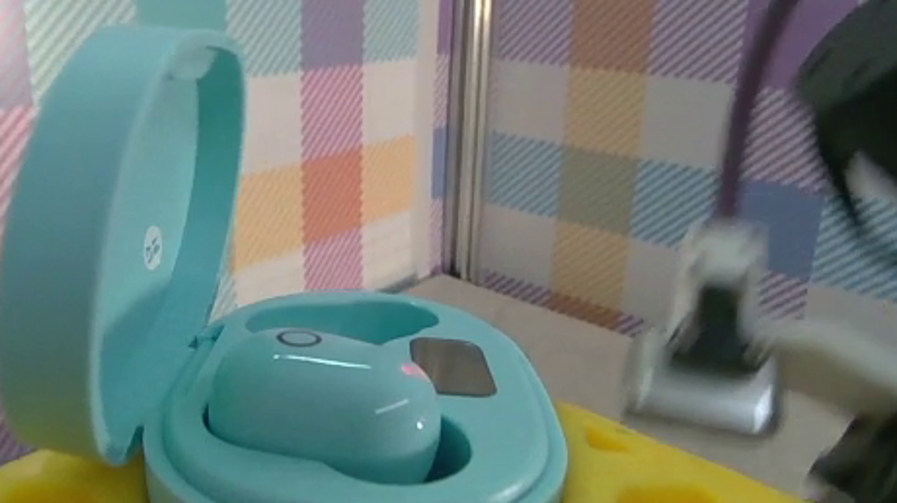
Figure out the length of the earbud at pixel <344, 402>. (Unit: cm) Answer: 2.0 cm.
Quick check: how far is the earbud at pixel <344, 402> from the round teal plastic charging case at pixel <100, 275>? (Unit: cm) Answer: 2.3 cm.
